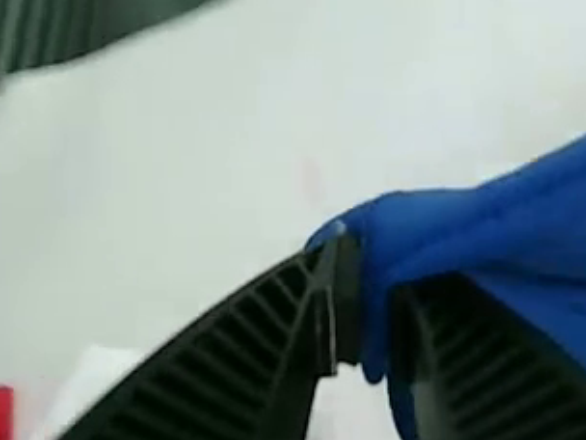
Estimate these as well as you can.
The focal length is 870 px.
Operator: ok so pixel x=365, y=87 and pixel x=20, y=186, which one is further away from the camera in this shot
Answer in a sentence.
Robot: That would be pixel x=20, y=186.
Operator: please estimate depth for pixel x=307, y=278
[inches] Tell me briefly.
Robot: 4.8 in, roughly.
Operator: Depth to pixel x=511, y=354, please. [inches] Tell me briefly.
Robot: Looks like 4.1 in.
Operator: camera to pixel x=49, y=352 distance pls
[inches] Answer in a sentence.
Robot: I'd say 23.6 in.
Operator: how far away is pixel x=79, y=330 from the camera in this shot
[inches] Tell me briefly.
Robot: About 23.3 in.
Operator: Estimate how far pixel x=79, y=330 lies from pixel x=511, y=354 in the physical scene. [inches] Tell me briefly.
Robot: Looks like 20.4 in.
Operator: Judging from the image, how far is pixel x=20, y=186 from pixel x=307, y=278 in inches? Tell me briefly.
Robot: About 24.4 in apart.
